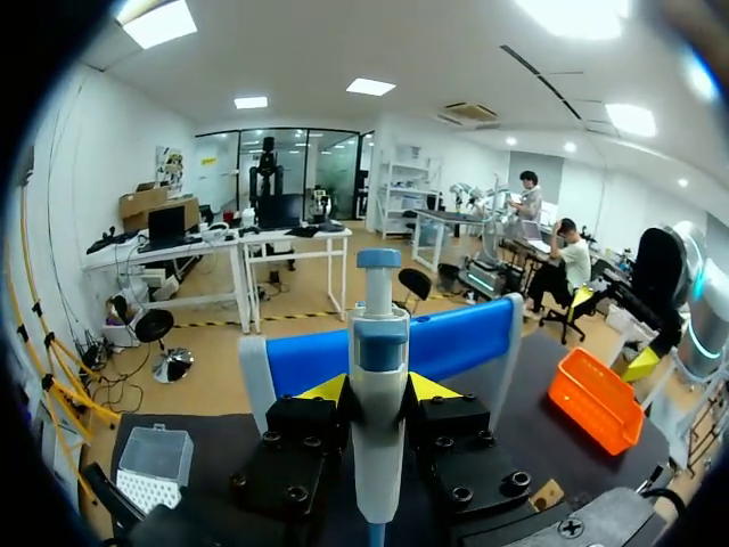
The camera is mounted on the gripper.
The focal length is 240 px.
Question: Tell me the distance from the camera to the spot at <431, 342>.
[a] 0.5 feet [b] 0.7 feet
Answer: [b] 0.7 feet

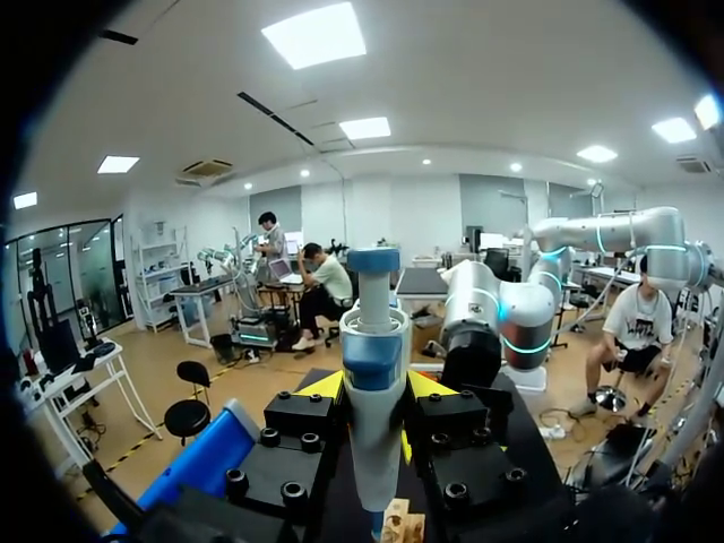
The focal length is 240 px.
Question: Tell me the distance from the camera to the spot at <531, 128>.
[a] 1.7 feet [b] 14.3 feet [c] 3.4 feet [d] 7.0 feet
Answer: [d] 7.0 feet

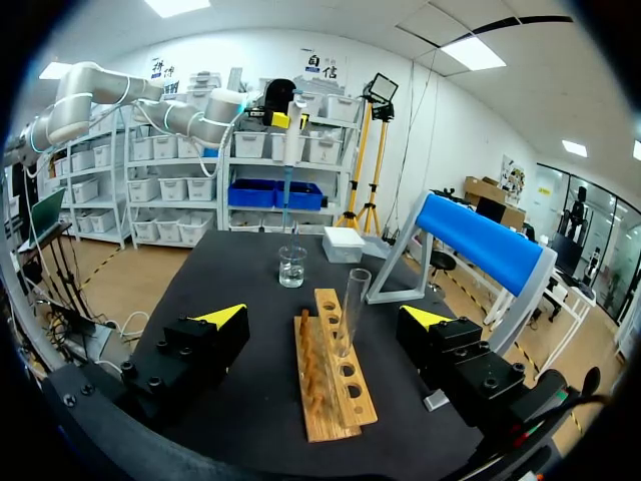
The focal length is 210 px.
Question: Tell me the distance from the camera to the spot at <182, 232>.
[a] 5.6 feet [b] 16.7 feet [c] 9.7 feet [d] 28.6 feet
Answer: [a] 5.6 feet

